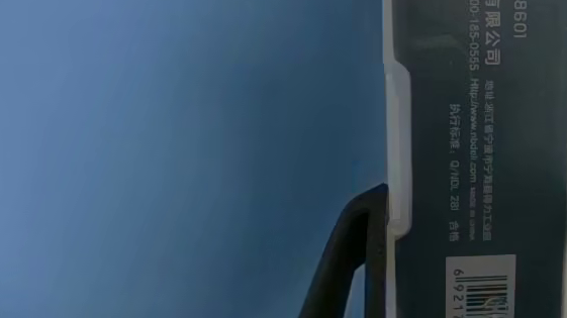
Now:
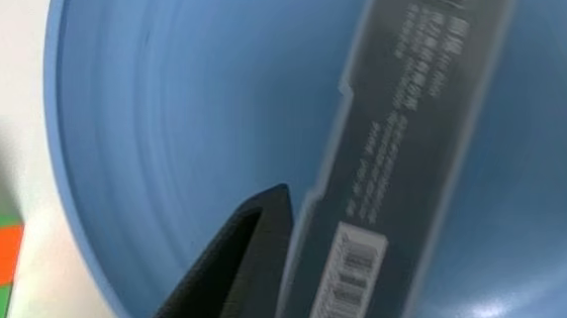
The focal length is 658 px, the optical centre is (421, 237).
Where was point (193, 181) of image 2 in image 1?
out of view
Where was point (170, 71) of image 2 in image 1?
out of view
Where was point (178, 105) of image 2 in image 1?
out of view
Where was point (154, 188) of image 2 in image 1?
out of view
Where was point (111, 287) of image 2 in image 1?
out of view
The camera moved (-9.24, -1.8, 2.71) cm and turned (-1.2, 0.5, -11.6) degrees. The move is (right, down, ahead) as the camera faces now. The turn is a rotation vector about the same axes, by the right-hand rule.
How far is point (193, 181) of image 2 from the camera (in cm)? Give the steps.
Match in image 1: out of view, so can't triangulate
Depth by eye ≈ 18.4 cm
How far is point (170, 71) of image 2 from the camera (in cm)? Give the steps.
Match in image 1: out of view, so can't triangulate
Depth by eye ≈ 18.2 cm
